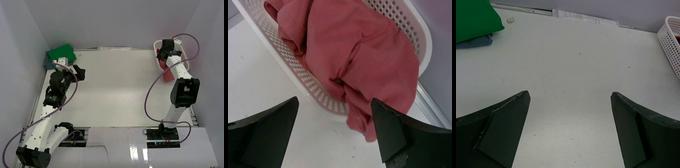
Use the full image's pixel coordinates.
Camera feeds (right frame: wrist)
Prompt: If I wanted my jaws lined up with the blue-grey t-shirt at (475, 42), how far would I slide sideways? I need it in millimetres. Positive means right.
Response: -275

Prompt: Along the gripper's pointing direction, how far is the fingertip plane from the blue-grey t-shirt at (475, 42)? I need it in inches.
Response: 10

